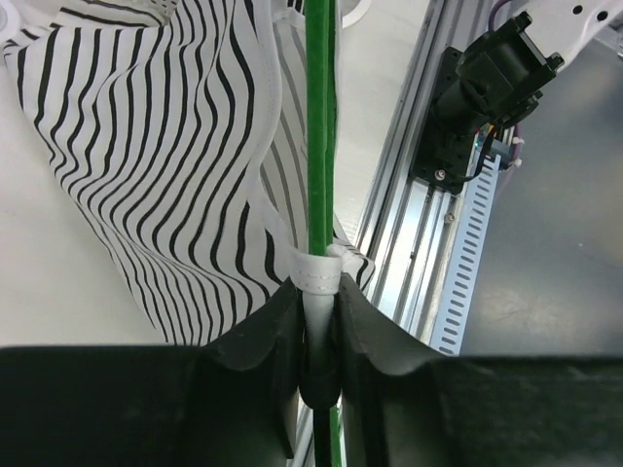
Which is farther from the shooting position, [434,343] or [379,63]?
[379,63]

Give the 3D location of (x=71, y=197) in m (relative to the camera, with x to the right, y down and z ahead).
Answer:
(-0.226, -0.034, 0.347)

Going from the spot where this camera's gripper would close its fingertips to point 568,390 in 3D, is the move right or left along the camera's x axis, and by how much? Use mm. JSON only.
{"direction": "right", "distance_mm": 20}

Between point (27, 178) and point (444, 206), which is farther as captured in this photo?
point (444, 206)

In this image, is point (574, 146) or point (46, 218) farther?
point (574, 146)

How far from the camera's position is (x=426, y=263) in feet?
1.448

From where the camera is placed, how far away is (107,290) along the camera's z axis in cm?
35.0

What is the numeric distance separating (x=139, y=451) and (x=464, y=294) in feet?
1.506

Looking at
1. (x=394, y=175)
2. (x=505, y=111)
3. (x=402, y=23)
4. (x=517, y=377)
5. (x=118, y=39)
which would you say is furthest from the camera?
(x=402, y=23)

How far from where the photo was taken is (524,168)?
0.504 meters

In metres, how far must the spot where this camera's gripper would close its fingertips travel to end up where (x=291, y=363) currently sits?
0.059

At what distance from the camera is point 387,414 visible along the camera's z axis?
0.049 metres

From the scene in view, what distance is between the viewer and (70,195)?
1.135ft

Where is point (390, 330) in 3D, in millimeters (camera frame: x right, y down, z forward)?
(18, 23, 91)

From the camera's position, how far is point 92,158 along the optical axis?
1.111 feet

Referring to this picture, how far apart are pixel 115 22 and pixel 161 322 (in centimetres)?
31.2

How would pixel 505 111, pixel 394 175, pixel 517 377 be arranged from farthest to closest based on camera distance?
pixel 394 175
pixel 505 111
pixel 517 377

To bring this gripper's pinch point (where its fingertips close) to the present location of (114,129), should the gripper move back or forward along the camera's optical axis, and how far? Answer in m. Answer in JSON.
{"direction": "forward", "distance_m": 0.175}

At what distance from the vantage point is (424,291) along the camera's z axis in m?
0.434

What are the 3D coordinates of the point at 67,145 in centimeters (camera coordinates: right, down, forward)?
(-21.4, -7.6, 32.4)

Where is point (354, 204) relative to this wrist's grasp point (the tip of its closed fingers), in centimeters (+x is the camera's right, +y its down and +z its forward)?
(4.3, -5.3, 28.4)

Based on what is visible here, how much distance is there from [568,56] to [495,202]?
193 millimetres

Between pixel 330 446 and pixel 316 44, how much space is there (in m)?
0.118

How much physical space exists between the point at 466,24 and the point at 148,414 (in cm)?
63.0

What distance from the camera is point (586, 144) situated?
0.540 meters

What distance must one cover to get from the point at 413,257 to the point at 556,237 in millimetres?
210

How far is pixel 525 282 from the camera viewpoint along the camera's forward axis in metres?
0.469
